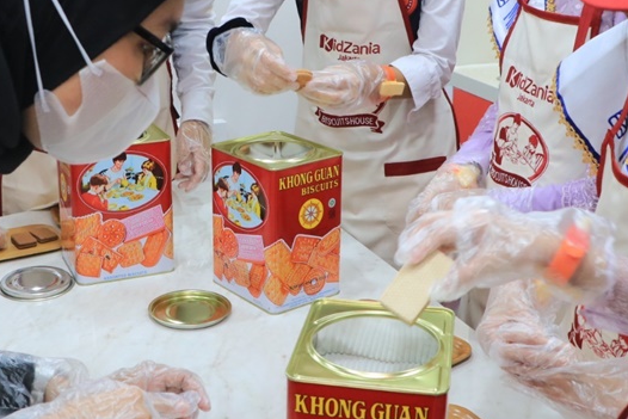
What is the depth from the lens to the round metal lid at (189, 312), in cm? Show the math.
Edges: (148, 309), (231, 309)
True size parallel to the image plane ≈ 13.6 cm
Size in the image = 231 − 148 = 83 px
Focal length ≈ 910 px
Depth = focal length × true size / size in the image = 910 × 13.6 / 83 = 149.1 cm
